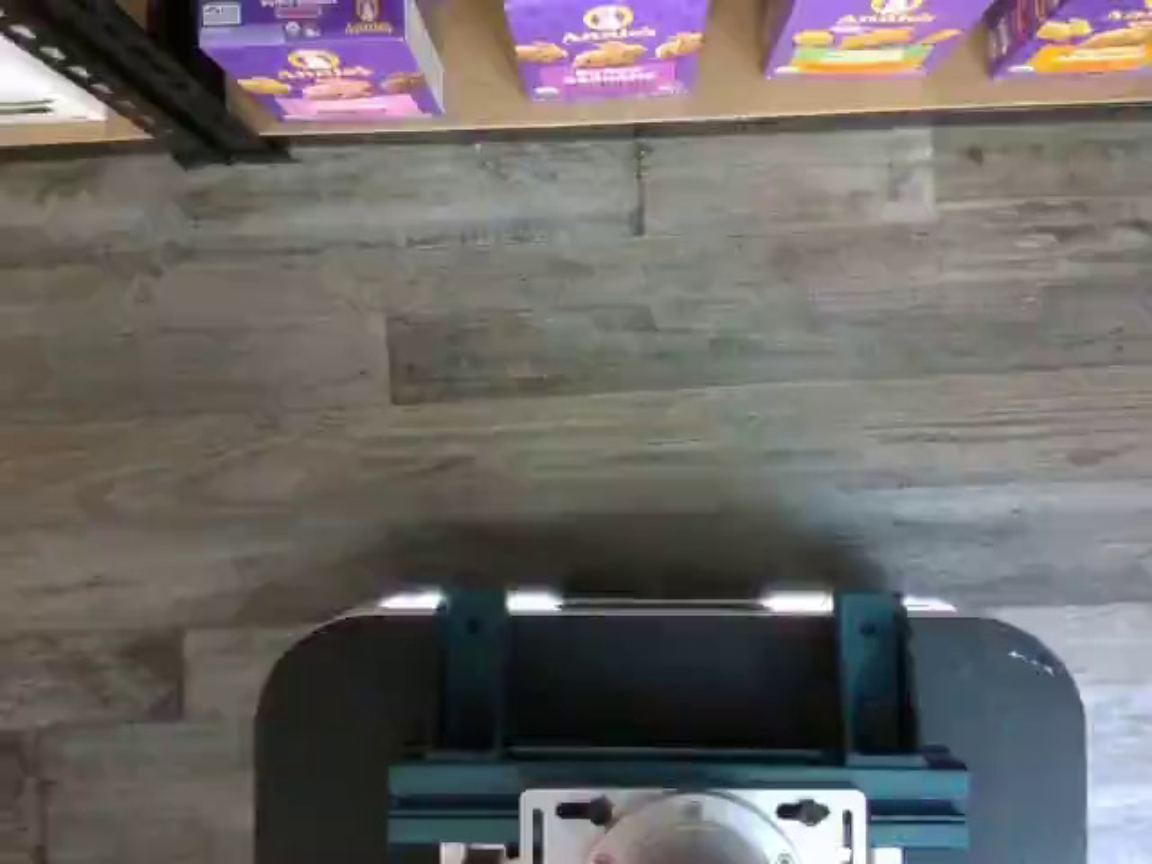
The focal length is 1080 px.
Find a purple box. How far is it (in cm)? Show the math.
Pixel: (342, 62)
Edge pixels: (216, 61), (438, 61)
Span in pixels = 438 - 216 = 222 px
Actual span: about 17.1 cm
Depth = focal length * actual span / span in pixels = 1080 * 17.1 / 222 = 83.2 cm
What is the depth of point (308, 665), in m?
0.646
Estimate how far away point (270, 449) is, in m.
1.002
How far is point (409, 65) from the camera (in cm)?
78.0
